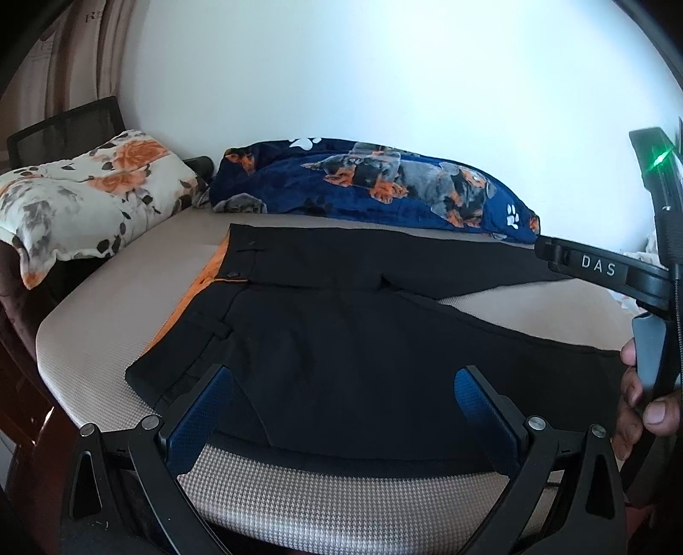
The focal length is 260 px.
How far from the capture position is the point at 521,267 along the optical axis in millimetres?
454

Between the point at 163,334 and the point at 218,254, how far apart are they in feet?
0.601

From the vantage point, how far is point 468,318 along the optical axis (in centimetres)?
29.5

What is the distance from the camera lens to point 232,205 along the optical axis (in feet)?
1.784

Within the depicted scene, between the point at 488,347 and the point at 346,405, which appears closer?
the point at 346,405

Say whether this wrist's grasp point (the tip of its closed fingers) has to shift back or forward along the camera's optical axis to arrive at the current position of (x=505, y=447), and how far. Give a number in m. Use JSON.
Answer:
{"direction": "back", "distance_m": 0.072}

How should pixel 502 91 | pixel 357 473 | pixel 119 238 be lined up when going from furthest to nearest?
pixel 502 91
pixel 119 238
pixel 357 473

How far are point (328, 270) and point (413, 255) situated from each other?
159 millimetres

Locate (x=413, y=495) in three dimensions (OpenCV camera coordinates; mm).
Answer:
(50, 144, 137)

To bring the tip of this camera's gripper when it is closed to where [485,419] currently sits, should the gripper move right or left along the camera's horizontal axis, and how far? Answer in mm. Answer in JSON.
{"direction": "right", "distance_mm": 51}

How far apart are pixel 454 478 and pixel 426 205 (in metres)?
0.513

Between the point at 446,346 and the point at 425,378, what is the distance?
5.1 centimetres

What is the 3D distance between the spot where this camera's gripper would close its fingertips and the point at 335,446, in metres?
0.086

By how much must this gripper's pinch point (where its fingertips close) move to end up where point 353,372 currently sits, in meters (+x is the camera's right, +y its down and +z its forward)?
(0.010, 0.036, 0.087)

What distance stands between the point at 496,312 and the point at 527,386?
0.458 ft

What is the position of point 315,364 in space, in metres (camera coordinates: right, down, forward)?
(-0.023, 0.066, 0.220)

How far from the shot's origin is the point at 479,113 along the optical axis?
52.5cm

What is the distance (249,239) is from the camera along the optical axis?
422 millimetres

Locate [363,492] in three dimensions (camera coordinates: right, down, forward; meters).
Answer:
(0.014, 0.139, 0.140)

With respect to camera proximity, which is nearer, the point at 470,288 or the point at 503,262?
the point at 470,288

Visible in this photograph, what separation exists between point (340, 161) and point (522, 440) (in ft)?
1.967

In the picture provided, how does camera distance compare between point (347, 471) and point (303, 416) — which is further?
point (303, 416)

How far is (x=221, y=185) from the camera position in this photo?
539 millimetres

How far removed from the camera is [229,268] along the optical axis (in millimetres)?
332

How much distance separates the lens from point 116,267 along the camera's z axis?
0.342 m

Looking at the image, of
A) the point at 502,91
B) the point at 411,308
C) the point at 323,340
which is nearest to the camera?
the point at 323,340

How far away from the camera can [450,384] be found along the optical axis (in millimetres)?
215
